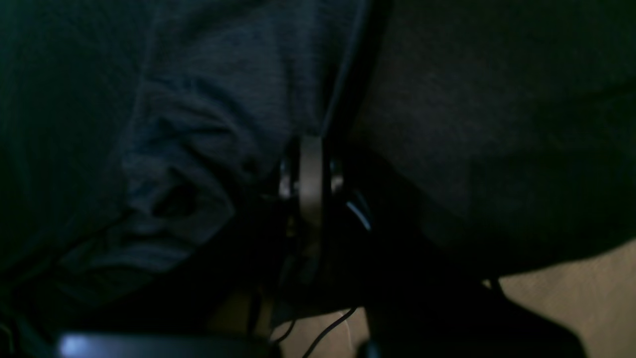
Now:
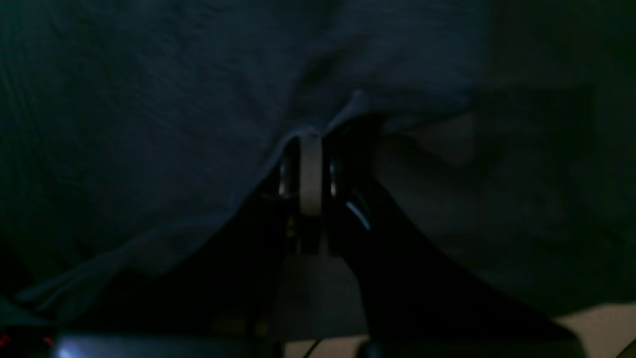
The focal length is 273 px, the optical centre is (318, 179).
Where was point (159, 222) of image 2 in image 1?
[57, 162]
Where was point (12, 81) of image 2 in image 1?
out of view
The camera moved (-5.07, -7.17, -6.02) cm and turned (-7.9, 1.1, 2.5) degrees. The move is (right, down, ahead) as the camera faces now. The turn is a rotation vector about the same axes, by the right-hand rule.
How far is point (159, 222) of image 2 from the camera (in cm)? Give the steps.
Same point in image 1: (57, 162)
Lens distortion: small
Corrected for the turn = (57, 162) rotated by (7.9, -1.1, -2.5) degrees = (41, 135)
Shift in x = 41 - 159 = -118 px
Pixels from centre = 41 - 318 = -277 px
Depth = (focal length × move right - pixels from centre × move ahead) / shift = (273 × (-5.07) - (-277) × (-6.02)) / (-118) = (-1384.11 - 1667.54) / (-118) = -3051.65 / (-118) = 25.9 cm
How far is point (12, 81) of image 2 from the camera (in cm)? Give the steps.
Same point in image 1: out of view, so can't triangulate
Depth by eye ≈ 25.1 cm
